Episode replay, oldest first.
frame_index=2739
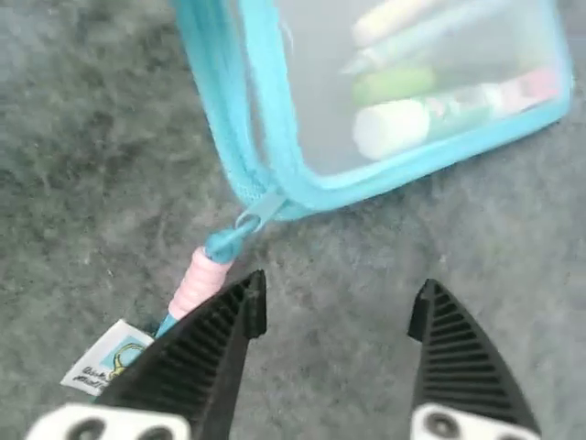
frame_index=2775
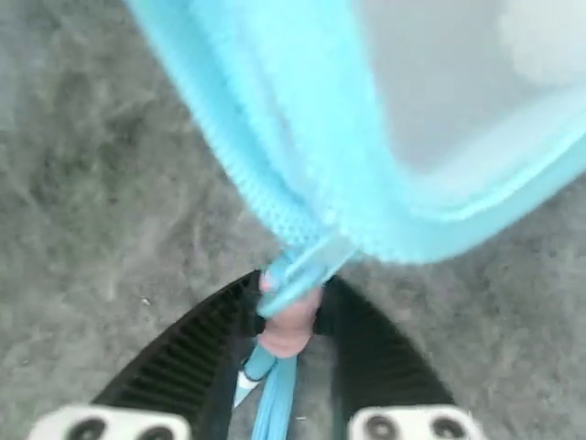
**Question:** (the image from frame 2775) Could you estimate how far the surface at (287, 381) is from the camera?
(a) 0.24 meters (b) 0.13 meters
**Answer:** b

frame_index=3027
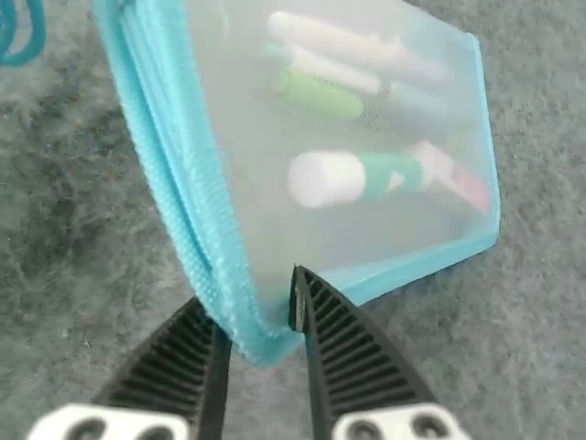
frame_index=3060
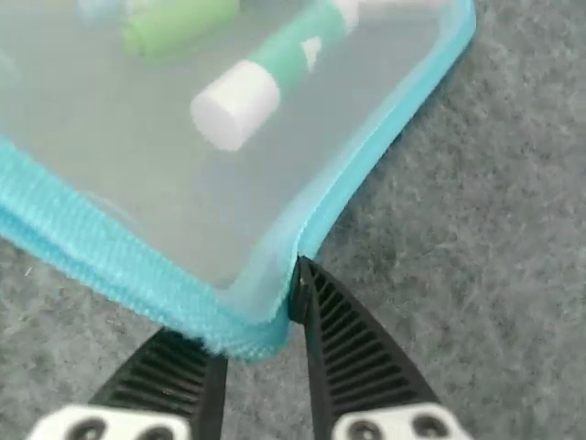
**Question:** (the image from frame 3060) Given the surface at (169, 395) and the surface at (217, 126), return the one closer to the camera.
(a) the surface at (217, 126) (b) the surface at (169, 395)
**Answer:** b

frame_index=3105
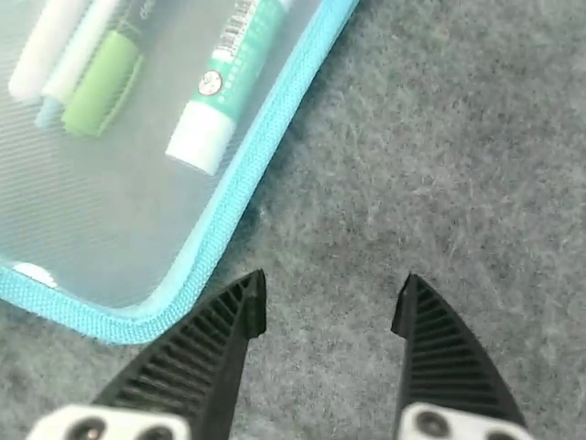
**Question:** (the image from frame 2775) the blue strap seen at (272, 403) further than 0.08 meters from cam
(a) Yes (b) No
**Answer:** a

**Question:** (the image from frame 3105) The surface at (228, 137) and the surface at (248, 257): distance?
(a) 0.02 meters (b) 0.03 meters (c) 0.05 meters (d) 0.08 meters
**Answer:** c

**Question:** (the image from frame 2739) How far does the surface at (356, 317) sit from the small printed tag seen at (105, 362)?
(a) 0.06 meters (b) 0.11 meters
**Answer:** b

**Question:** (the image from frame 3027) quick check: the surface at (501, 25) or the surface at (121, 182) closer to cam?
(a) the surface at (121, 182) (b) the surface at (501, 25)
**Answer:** a

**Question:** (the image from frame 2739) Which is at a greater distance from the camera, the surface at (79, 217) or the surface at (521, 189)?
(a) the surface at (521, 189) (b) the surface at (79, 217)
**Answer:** a

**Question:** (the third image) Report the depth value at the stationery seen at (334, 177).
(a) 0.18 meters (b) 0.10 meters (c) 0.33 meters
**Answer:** a

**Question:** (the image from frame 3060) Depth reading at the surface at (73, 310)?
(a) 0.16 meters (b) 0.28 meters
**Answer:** a

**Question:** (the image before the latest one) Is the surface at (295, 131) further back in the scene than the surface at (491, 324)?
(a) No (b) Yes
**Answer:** a

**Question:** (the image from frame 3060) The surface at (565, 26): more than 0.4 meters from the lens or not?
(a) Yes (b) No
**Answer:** b

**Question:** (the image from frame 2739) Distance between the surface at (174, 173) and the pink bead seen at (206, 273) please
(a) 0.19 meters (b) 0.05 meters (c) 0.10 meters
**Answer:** b

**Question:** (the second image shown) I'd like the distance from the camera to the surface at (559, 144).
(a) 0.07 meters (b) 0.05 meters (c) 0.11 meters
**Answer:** c

